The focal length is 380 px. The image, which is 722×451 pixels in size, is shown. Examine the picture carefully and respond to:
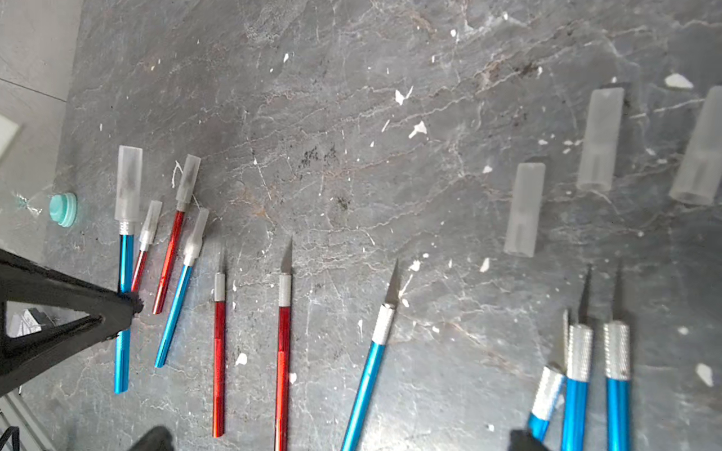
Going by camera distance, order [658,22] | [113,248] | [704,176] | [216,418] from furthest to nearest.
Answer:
1. [113,248]
2. [216,418]
3. [658,22]
4. [704,176]

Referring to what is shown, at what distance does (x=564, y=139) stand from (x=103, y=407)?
0.469m

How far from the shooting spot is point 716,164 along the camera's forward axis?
5.54 inches

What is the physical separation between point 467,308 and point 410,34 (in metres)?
0.153

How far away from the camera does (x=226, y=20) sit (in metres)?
0.340

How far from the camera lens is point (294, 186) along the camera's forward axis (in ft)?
0.881

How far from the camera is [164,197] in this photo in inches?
14.38

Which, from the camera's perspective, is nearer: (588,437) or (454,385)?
(588,437)

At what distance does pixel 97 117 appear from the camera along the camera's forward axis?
47.9 centimetres

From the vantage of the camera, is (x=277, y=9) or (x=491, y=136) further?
(x=277, y=9)

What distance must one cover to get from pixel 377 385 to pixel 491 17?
0.197 meters

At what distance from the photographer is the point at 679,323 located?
150mm

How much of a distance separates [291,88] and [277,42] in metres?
0.044

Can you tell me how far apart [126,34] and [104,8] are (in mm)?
102

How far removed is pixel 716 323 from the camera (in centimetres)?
14.4

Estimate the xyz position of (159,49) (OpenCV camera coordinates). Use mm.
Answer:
(-222, -179, 406)

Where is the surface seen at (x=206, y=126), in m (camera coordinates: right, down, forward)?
(-0.140, -0.083, 0.337)

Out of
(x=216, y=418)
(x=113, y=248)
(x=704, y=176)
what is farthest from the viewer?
(x=113, y=248)

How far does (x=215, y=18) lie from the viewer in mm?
351

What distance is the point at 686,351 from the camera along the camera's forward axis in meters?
0.148

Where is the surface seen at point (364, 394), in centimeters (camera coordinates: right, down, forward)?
(0.1, 8.9, 21.3)

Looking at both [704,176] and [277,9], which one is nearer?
[704,176]
